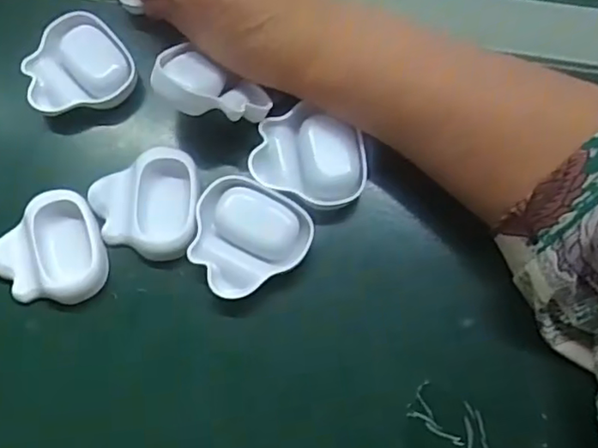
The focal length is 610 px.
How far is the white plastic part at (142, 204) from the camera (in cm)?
33.8
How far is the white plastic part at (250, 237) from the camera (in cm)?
32.9
